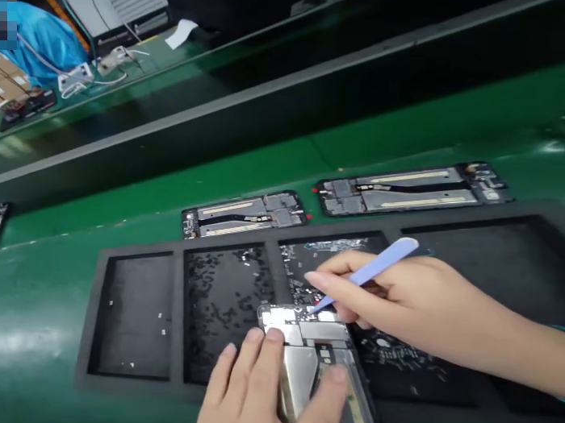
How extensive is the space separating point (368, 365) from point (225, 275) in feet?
0.536

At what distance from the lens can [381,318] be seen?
0.217m

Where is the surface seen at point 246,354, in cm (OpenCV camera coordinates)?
(-2.9, 16.9, 23.0)

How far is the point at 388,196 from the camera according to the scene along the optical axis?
1.270ft

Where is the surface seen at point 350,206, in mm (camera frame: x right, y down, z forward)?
(76, -8, 381)

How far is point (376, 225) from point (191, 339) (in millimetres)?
260

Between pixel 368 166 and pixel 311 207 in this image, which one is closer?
pixel 311 207

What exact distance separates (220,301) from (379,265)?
175mm

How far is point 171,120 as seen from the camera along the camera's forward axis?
21.62 inches

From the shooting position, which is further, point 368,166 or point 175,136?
point 175,136

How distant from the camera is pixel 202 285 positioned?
0.307 meters

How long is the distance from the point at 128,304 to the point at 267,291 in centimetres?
18.1

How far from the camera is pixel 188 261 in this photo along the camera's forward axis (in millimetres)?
322

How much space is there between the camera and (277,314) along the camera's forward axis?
0.879 ft

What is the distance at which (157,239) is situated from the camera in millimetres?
350

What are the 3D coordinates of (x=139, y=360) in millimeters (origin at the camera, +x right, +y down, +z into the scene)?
(-154, 230, 252)

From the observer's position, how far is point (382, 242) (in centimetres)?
33.6

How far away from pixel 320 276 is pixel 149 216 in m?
0.297

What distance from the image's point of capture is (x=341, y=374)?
8.55 inches

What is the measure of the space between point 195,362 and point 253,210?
0.832ft
